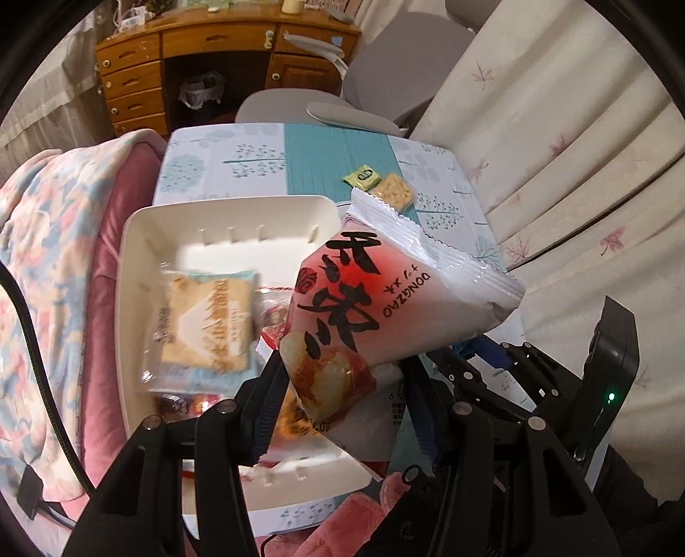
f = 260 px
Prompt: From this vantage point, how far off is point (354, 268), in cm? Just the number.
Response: 9.6

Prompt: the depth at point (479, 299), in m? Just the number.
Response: 0.080

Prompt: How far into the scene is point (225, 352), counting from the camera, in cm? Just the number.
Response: 24.4

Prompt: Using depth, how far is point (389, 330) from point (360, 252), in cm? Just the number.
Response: 3.1

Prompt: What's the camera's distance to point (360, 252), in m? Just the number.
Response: 0.097

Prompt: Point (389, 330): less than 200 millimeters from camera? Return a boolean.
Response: True

